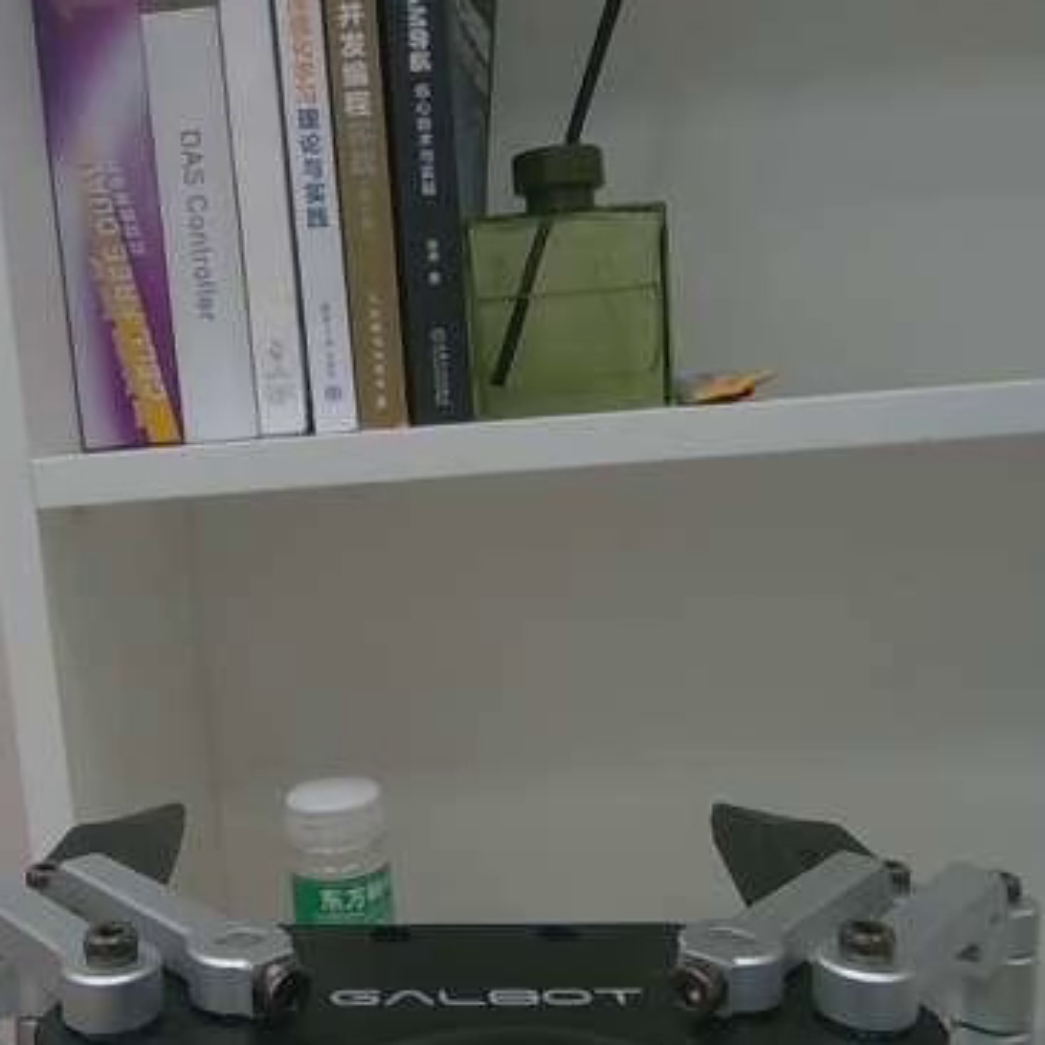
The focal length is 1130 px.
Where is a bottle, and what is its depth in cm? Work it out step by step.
Position in the image: (334, 816)
Opposite edges: (293, 856), (382, 848)
Span in the image = √((382 − 293)² + (856 − 848)²) = 89 px
Actual span ≈ 3.5 cm
Distance from the camera = focal length × actual span ÷ span in the image = 1130 × 3.5 ÷ 89 = 44.4 cm
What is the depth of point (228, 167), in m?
0.447
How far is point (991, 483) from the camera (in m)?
0.629
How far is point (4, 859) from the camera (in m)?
0.697
